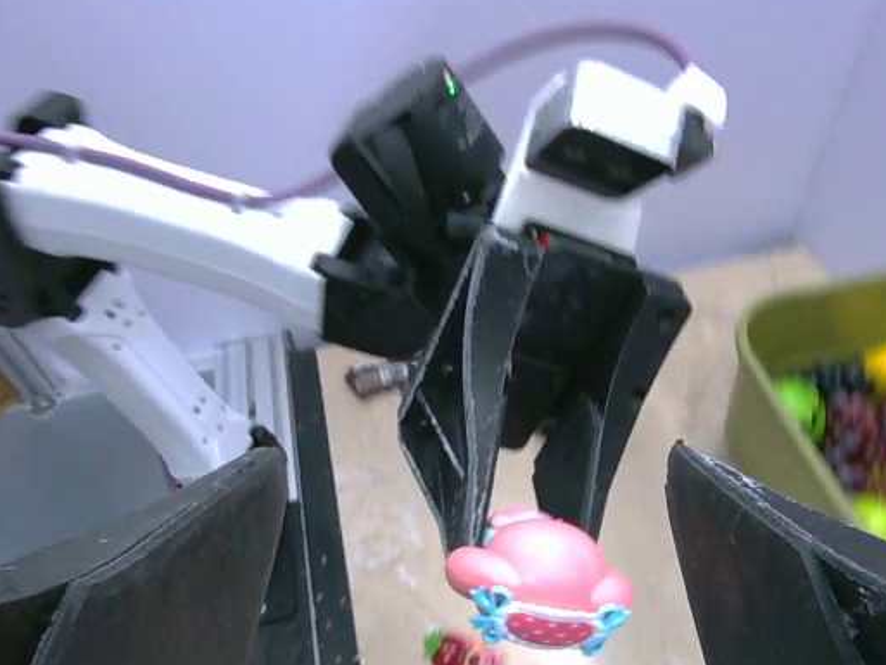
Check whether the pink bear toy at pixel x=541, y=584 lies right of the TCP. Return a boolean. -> true
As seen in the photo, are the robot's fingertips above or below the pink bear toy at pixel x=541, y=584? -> above
